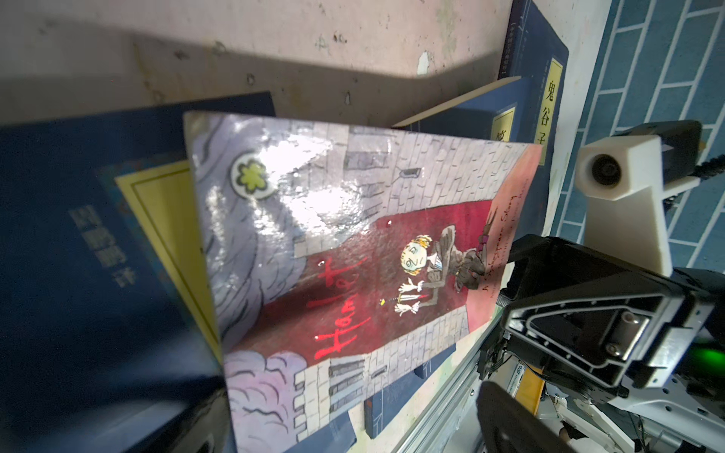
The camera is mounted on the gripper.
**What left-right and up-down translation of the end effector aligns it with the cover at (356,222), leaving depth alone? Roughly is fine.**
Right by 1 millimetre, up by 51 millimetres.

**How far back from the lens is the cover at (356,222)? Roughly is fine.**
95 millimetres.

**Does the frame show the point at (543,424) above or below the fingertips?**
The point at (543,424) appears below the fingertips in the frame.

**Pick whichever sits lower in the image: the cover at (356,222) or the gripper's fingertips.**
In the image, the gripper's fingertips appear lower than the cover at (356,222).

